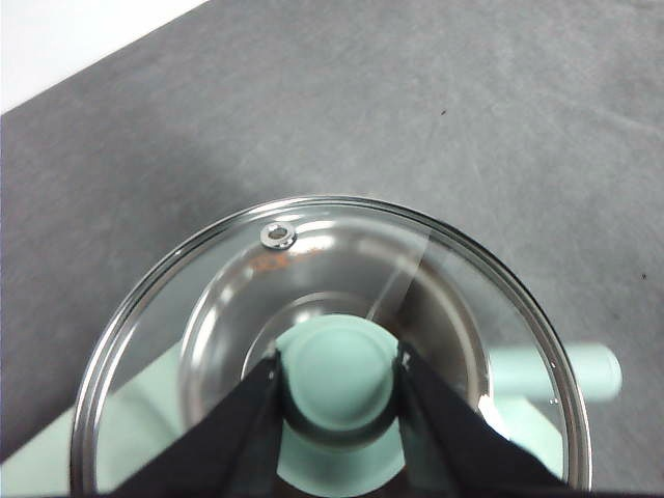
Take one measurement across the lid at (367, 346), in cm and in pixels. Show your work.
Real size ≈ 15.3 cm
Endpoints: (97, 346), (560, 346)
Apparent size = 560 - 97 = 463 px
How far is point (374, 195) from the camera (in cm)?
44.4
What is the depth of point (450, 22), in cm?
55.1
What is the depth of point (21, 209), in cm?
41.6
